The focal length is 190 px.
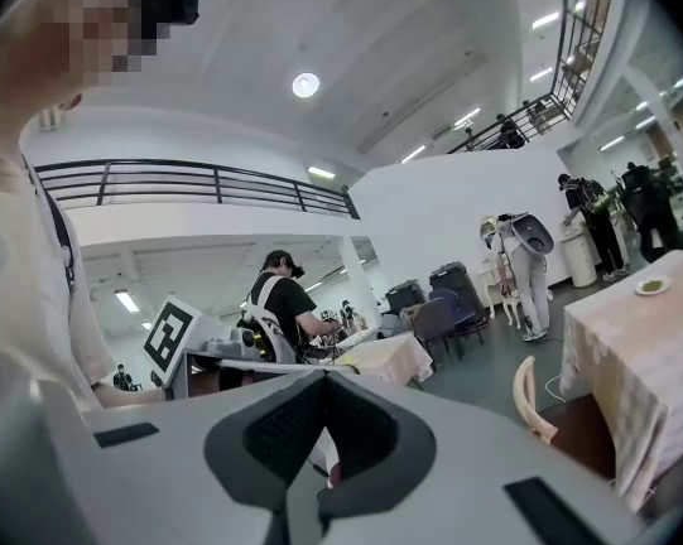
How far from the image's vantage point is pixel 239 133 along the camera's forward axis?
2987 millimetres

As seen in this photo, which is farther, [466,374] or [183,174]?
[183,174]

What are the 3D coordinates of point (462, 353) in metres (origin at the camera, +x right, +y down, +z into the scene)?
(1.450, 0.950, 1.965)

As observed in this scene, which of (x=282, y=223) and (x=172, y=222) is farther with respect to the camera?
(x=282, y=223)

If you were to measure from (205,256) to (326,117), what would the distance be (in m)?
3.989

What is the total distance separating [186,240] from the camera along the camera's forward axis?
175.8cm

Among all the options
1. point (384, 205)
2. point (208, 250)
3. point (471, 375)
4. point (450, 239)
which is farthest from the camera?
point (384, 205)

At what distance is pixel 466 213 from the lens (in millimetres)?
2928

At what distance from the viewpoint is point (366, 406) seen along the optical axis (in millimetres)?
72

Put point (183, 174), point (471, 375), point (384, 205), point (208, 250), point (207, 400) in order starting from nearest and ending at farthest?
point (207, 400)
point (471, 375)
point (183, 174)
point (208, 250)
point (384, 205)

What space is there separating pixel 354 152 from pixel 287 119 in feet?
7.761

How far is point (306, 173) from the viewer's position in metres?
4.019

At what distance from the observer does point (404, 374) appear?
1.278m

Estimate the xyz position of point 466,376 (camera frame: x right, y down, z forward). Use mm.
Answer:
(1217, 985, 1526)

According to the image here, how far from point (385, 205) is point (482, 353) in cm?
322.3

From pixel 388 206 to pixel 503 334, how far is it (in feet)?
10.111

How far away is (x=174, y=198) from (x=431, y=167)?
4.148 meters

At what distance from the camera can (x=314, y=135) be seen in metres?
4.162

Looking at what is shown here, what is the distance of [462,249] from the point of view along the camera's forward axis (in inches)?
119.14

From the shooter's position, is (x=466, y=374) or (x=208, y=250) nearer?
(x=466, y=374)

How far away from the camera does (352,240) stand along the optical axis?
4.006 meters

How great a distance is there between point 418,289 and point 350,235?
1.675 metres

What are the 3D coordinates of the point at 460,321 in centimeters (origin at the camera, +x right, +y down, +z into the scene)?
(142.3, 56.8, 205.7)
